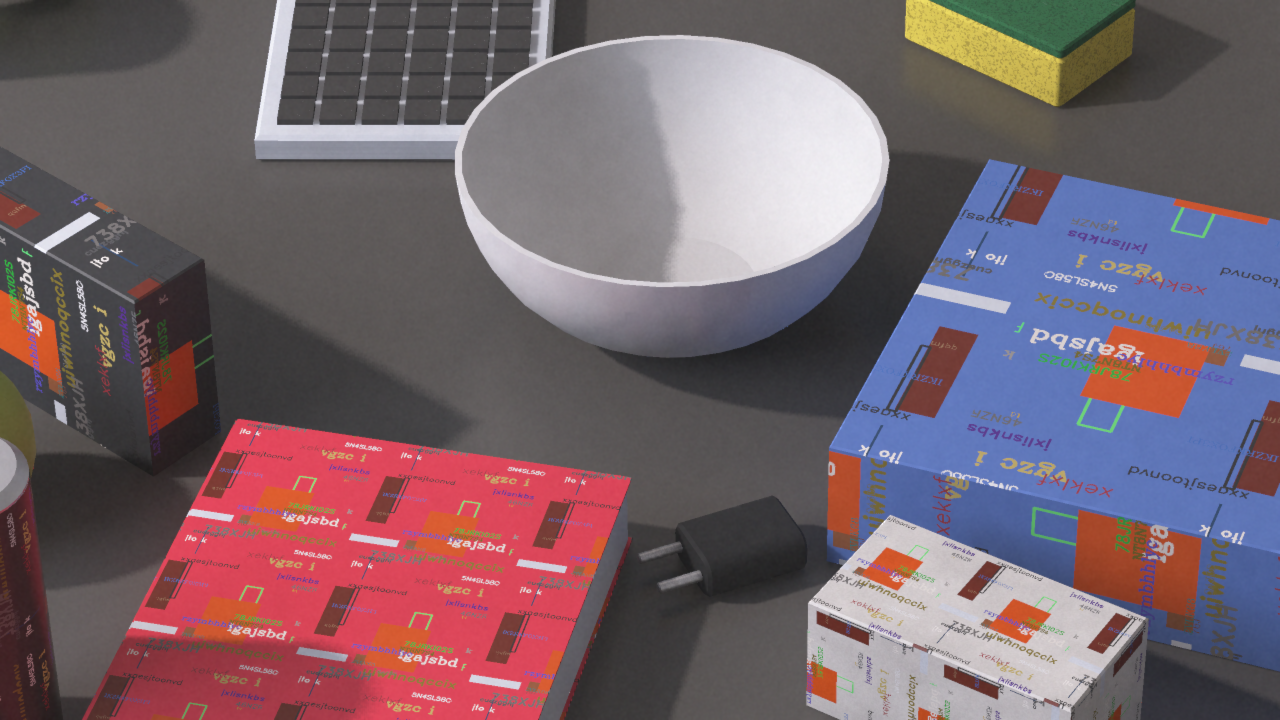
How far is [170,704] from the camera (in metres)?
1.515

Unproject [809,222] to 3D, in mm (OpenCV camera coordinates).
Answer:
(73, -59, 1768)

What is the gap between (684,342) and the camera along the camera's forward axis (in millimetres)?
1675

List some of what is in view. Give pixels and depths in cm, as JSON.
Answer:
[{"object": "plug", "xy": [734, 547], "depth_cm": 160.1}, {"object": "box", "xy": [965, 639], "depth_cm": 150.6}]

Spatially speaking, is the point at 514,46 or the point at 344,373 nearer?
the point at 344,373

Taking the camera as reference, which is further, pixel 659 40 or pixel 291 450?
pixel 659 40

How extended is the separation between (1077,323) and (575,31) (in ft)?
1.223

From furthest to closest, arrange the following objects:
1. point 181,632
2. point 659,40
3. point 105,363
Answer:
1. point 659,40
2. point 105,363
3. point 181,632

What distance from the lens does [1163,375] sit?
5.304ft

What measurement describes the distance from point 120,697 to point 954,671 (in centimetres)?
30.8

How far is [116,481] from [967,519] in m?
0.350

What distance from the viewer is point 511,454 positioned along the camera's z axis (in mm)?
1677

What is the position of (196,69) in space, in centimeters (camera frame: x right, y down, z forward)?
(-20.6, -13.5, 190.1)

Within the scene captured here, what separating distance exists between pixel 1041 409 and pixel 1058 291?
7.7 cm

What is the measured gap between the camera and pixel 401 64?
187.1 centimetres

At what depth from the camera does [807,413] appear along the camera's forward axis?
66.75 inches

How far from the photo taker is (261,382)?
1716 mm

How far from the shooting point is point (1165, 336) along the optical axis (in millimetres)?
1636
